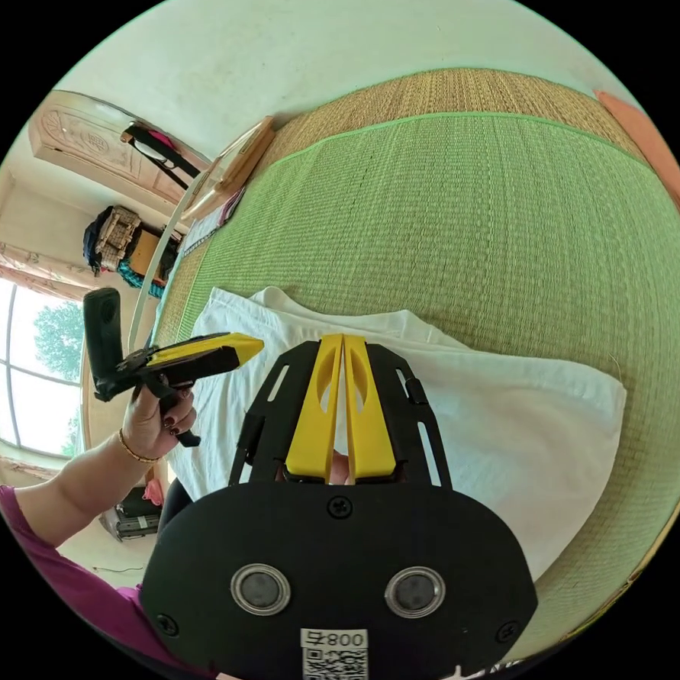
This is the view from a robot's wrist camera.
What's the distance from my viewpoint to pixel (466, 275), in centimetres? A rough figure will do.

Approximately 16 centimetres

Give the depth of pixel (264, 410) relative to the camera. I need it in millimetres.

Approximately 76 millimetres

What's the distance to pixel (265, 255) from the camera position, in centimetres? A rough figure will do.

Approximately 31 centimetres

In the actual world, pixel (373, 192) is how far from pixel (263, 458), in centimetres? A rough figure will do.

Approximately 28 centimetres

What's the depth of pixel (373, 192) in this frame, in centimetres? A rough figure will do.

Approximately 22 centimetres

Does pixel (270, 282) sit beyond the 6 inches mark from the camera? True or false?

True

